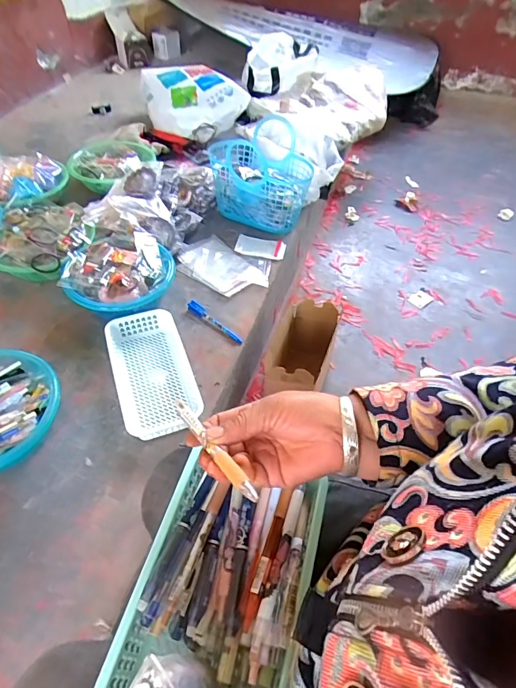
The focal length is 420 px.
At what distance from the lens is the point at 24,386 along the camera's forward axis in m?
0.70

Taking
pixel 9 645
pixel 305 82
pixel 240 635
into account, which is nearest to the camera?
pixel 240 635

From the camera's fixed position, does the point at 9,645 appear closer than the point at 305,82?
Yes

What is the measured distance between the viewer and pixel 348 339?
1.14 meters

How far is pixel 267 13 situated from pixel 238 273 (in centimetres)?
211.7

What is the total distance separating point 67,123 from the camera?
5.088 ft

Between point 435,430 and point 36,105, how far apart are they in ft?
6.43

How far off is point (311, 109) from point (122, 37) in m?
1.23

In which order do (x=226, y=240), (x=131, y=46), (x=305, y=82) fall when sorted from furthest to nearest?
(x=131, y=46)
(x=305, y=82)
(x=226, y=240)

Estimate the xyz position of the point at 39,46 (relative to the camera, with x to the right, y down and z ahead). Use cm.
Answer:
(-91.5, -124.6, 176.3)

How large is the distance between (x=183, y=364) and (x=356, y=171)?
1409 millimetres

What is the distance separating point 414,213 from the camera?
5.224 ft

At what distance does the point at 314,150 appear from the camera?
4.190ft

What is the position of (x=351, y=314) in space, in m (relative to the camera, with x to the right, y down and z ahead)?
(0.268, -0.085, 1.203)

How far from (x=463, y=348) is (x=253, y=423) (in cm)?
96.5

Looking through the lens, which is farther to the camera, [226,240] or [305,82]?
[305,82]

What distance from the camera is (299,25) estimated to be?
7.718 feet

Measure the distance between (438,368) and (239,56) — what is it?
6.588ft

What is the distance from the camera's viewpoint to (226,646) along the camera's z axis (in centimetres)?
30.9

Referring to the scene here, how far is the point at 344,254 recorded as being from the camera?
1.41 metres

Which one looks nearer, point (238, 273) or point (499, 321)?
point (238, 273)

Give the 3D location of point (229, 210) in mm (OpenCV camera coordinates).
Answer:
(-79, -368, 1159)

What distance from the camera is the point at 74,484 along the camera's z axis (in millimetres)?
670
